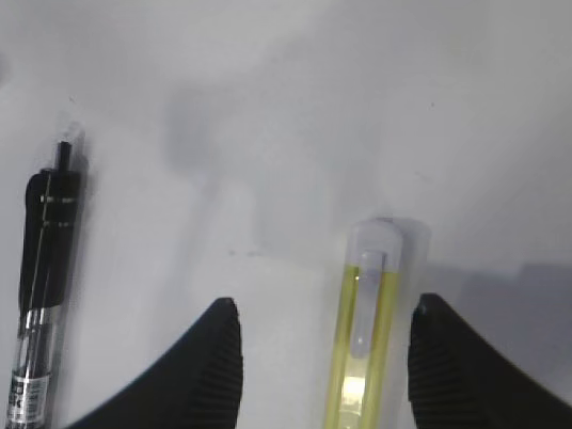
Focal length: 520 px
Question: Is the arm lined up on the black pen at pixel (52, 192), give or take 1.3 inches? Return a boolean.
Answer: false

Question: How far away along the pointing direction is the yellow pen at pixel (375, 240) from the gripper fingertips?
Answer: approximately 2.9 centimetres

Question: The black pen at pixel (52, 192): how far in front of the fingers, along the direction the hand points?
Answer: approximately 5.0 centimetres

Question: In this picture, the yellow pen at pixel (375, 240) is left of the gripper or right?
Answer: right

